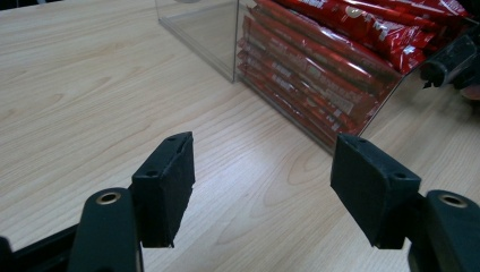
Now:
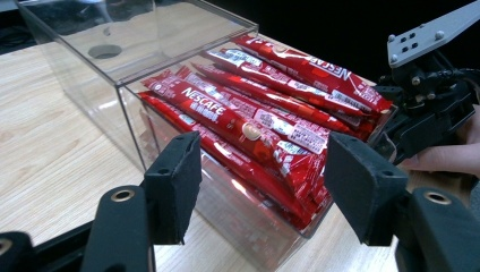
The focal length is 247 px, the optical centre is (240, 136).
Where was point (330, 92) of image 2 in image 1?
[414, 5]
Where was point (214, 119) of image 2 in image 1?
[319, 6]
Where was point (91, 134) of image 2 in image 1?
[183, 51]
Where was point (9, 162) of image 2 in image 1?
[124, 62]
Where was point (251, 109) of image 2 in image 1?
hidden
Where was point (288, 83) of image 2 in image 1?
out of view
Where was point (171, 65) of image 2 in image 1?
out of view
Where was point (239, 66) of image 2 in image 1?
out of view
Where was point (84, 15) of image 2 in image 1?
out of view
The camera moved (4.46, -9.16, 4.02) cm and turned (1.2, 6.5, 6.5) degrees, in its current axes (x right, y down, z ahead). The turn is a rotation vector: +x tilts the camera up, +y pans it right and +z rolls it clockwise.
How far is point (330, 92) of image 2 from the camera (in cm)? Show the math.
Same point in image 1: (414, 5)
Lens distortion: small
With the camera's turn undone = (414, 5) rotated by (-1.2, -6.5, -6.5) degrees = (359, 4)
Disparity in y = 4 - 92 = -88 px
Pixels from centre = 4 - 136 = -132 px
Depth = (focal length · move down - pixels from centre · move ahead) / disparity = (247 · (-9.16) - (-132) · 4.02) / (-88) = (-2262.52 - (-530.64)) / (-88) = -1731.88 / (-88) = 19.7 cm
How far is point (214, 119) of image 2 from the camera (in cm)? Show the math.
Same point in image 1: (319, 6)
Lens distortion: small
With the camera's turn undone = (319, 6) rotated by (-1.2, -6.5, -6.5) degrees = (274, 10)
Disparity in y = 10 - 119 = -109 px
Pixels from centre = 10 - 136 = -126 px
Depth = (focal length · move down - pixels from centre · move ahead) / disparity = (247 · (-9.16) - (-126) · 4.02) / (-109) = (-2262.52 - (-506.52)) / (-109) = -1756 / (-109) = 16.1 cm
